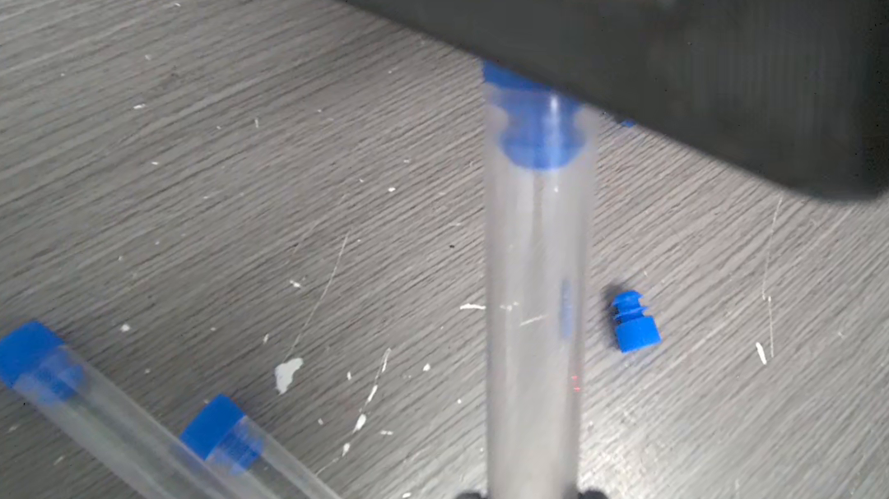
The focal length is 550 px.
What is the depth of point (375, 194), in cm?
20.5
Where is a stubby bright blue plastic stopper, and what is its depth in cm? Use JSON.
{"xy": [207, 436], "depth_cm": 16.2}
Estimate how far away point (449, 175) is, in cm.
21.5
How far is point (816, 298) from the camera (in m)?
0.254
